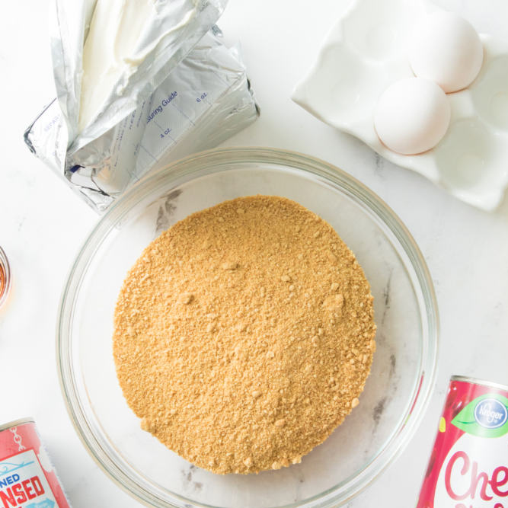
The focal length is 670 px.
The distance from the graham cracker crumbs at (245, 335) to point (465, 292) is 14 centimetres.
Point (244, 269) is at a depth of 39 centimetres.
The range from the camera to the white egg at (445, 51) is 38 centimetres.
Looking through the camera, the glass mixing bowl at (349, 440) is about 41 centimetres away.
